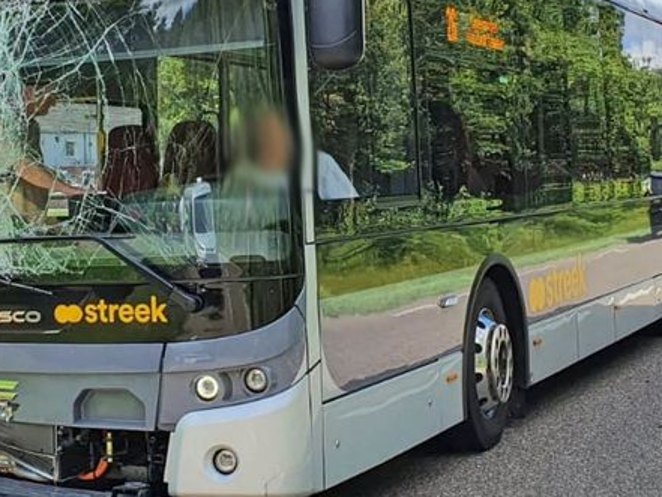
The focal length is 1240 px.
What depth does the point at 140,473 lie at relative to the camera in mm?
5152

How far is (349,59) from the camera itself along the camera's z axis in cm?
510

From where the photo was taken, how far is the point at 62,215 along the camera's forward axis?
200 inches

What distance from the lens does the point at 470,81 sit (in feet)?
23.7

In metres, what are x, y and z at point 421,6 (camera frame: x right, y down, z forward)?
(0.47, -1.28, 6.58)

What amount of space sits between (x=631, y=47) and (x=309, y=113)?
20.9 ft

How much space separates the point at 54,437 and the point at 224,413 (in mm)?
771

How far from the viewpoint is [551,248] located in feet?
28.1

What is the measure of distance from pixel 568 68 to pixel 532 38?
0.84 m

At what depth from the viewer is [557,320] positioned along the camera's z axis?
867cm

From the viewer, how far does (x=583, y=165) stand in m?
9.33

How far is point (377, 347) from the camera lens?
587 centimetres

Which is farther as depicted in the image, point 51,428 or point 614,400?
point 614,400

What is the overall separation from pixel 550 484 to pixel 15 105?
3449mm

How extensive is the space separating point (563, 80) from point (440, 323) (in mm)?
2966

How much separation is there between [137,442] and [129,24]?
1.73 meters

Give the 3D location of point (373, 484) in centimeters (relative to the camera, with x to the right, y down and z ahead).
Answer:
(22, 126, 678)

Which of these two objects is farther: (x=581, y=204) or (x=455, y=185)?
(x=581, y=204)

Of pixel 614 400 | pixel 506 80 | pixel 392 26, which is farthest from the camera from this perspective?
pixel 614 400

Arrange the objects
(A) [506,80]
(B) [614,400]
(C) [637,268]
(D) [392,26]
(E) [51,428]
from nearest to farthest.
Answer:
(E) [51,428], (D) [392,26], (A) [506,80], (B) [614,400], (C) [637,268]

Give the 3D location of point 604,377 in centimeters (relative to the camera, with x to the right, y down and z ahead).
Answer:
(216, 102, 1023)

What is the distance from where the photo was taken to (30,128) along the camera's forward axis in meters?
5.15
